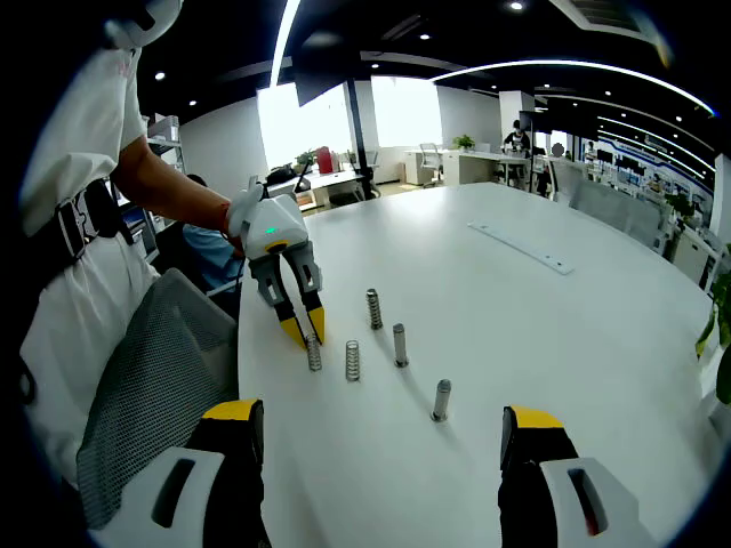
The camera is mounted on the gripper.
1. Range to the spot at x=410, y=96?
3.67 m
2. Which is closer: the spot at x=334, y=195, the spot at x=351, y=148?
the spot at x=334, y=195
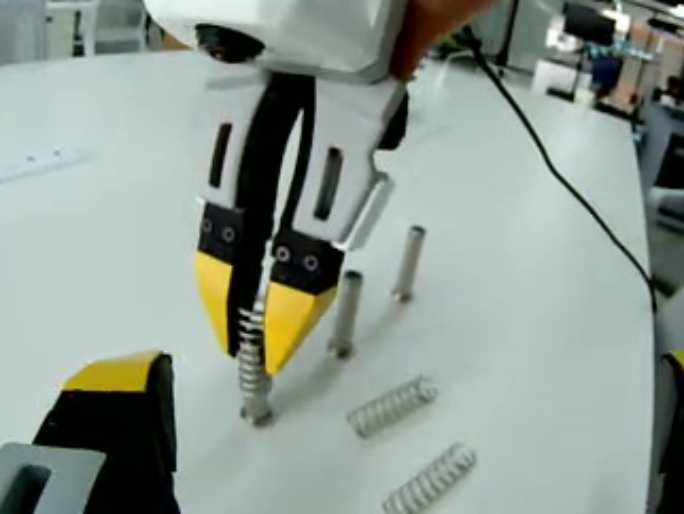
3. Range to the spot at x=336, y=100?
0.15 m
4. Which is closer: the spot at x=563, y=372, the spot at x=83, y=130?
the spot at x=563, y=372
